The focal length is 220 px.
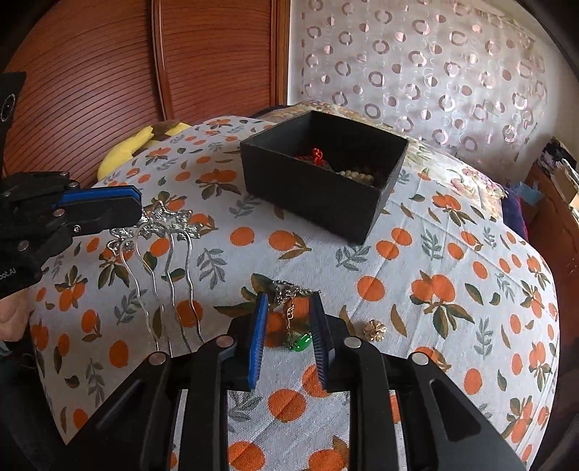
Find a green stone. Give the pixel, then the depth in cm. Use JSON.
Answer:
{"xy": [300, 343], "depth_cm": 12.1}

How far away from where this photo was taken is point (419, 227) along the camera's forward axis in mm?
192

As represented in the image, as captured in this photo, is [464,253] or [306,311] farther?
[464,253]

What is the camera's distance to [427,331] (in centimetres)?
12.7

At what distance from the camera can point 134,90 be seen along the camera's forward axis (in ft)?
1.71

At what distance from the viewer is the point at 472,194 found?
28.54 inches

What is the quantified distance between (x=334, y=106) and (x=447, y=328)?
141.1 centimetres

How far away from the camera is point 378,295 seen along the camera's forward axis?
0.483ft

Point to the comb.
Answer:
(163, 232)

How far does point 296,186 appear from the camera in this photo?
0.17 metres

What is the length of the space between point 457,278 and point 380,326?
0.10 metres

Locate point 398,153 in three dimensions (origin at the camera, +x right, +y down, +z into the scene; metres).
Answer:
(0.118, -0.097, 0.203)

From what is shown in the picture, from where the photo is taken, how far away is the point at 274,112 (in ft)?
3.37

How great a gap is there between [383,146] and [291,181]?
124 millimetres

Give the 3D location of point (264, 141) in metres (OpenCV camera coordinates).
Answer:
(-0.023, -0.099, 0.199)

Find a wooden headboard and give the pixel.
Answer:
(90, 90)

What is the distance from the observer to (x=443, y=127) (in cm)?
136.3

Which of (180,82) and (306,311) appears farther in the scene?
(180,82)

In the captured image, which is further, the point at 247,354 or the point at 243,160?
the point at 243,160

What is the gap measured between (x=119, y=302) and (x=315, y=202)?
0.18 metres
